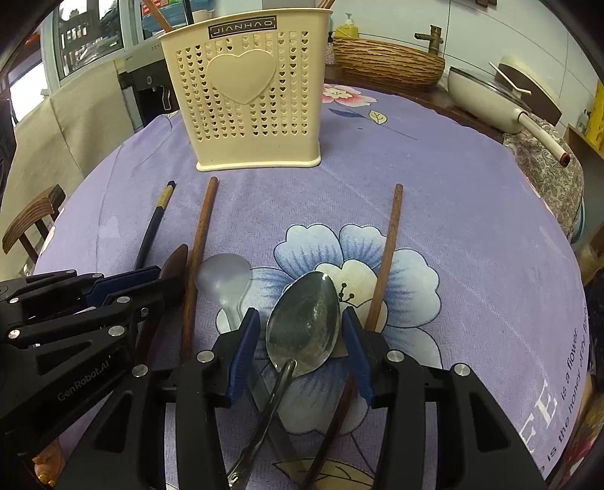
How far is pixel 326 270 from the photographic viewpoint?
147 mm

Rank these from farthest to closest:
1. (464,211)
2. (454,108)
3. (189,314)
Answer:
(454,108)
(464,211)
(189,314)

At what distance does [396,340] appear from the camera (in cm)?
11.7

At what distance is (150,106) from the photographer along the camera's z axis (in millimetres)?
631

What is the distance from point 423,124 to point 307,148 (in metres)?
0.258

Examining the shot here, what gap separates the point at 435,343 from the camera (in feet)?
0.367

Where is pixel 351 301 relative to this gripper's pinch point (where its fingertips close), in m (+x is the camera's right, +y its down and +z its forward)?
(0.028, -0.008, 0.005)

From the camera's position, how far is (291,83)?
14.9 centimetres

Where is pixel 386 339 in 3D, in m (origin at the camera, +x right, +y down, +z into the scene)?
(0.048, 0.048, 0.117)

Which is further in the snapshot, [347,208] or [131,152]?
[131,152]

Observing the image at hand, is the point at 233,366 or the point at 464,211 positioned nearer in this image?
the point at 233,366

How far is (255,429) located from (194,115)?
242mm

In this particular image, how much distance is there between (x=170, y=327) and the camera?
122mm

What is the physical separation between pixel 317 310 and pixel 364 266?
0.052 meters

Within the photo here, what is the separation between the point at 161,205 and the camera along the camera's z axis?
0.182 m

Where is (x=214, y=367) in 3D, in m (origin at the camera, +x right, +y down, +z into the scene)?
(-0.031, 0.041, 0.071)

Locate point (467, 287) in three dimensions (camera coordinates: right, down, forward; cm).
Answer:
(11.6, 2.4, 13.1)

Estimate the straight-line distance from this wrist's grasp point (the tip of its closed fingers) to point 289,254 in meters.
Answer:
0.045

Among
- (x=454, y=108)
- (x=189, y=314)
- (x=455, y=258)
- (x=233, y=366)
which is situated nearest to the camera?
(x=233, y=366)

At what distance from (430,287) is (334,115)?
0.294 meters

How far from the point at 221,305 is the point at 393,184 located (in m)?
0.181

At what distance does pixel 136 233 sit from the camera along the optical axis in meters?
0.168

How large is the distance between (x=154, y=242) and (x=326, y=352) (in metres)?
0.155

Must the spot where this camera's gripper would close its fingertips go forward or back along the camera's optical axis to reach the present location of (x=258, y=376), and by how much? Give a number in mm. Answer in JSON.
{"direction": "back", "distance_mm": 22}

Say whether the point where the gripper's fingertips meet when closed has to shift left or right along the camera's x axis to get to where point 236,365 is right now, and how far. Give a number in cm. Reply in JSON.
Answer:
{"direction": "left", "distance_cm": 2.5}

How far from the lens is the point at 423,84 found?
490 mm

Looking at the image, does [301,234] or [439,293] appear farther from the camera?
[301,234]
